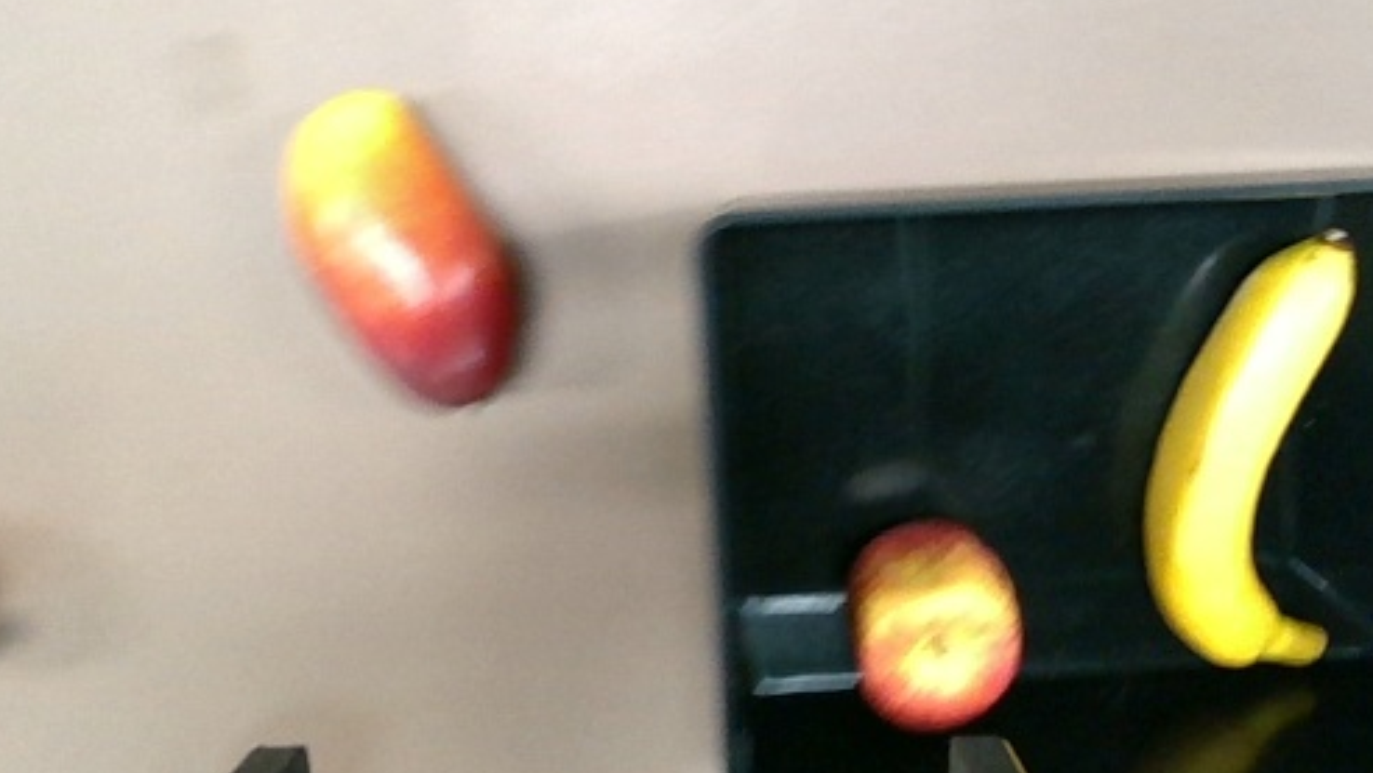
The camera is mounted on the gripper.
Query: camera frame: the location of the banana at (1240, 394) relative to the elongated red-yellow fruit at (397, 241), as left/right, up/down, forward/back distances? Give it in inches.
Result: 12.6 to the right, then 2.2 down, then 2.0 forward
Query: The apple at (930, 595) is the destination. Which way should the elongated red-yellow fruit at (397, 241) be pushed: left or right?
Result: right
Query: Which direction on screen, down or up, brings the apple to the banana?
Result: up
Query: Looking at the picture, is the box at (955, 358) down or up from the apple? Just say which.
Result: up
